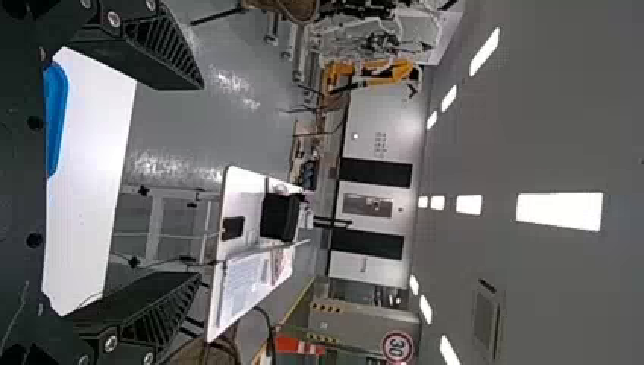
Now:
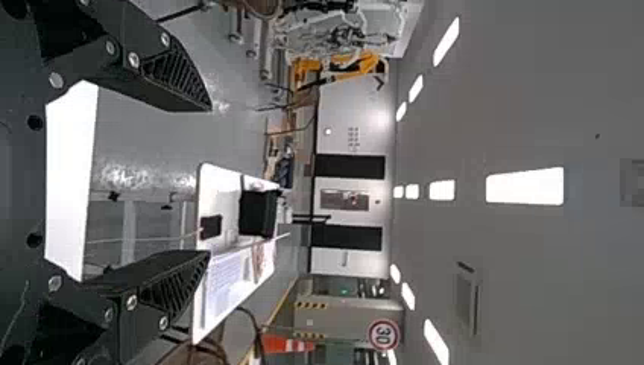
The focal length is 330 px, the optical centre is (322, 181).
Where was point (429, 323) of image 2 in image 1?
[445, 340]
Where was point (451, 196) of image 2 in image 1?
[478, 211]
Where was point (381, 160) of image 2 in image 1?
[408, 168]
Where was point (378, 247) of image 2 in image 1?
[399, 256]
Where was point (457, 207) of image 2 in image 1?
[484, 223]
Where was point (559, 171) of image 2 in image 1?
[599, 196]
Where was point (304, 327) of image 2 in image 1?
[318, 330]
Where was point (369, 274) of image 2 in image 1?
[387, 283]
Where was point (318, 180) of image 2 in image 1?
[342, 184]
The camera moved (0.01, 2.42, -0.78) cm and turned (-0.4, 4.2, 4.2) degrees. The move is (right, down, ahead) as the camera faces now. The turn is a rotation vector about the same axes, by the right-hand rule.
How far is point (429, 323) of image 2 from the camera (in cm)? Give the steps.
Match in image 1: (445, 340)
Lens distortion: small
With the camera's turn undone = (445, 340) rotated by (0.4, -4.2, -4.2) degrees = (429, 325)
Shift in y = 325 - 323 = 2 px, too small to triangulate
Depth by eye ~ 552.1 cm
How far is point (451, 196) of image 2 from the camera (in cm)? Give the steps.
Match in image 1: (478, 211)
Lens distortion: small
With the camera's turn undone = (478, 211) rotated by (0.4, -4.2, -4.2) degrees = (451, 198)
Shift in y = 198 - 196 = 2 px, too small to triangulate
Depth by eye ~ 479.4 cm
